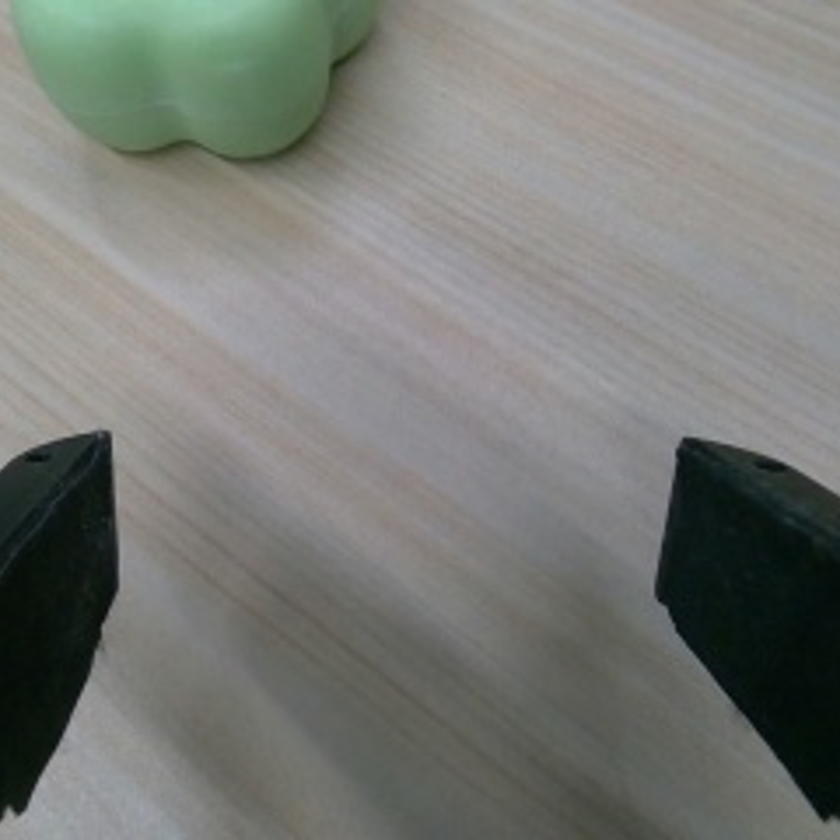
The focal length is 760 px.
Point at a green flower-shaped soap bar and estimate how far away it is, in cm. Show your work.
Pixel: (162, 71)
Edges: (40, 78), (327, 78)
Size in the image = 327 - 40 = 287 px
Real size ≈ 4.8 cm
Depth = focal length · real size / size in the image = 760 · 4.8 / 287 = 12.7 cm
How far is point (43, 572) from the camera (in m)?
0.072
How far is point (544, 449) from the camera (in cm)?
12.6
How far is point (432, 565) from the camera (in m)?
0.122
